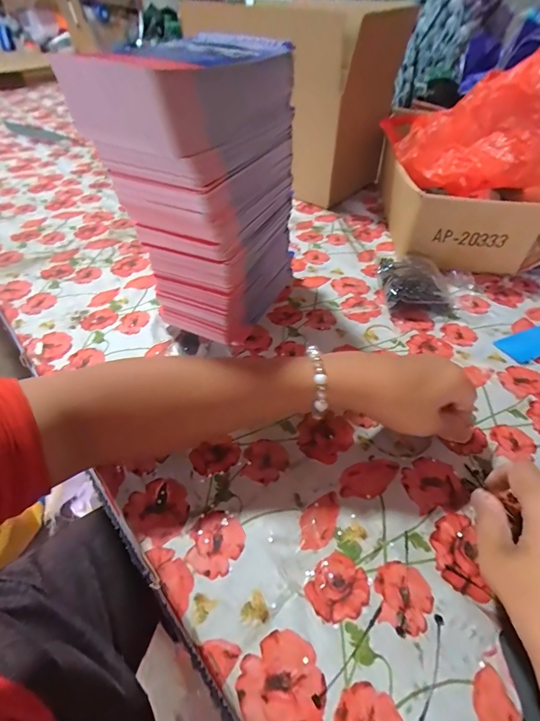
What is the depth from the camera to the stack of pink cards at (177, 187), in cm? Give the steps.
Edge pixels: (206, 33), (206, 339)
Real size across the line of sight ≈ 29.3 cm
Size in pixels = 339 − 33 = 306 px
Focal length ≈ 360 px
Distance from the camera = focal length × real size / size in pixels = 360 × 29.3 / 306 = 34.5 cm
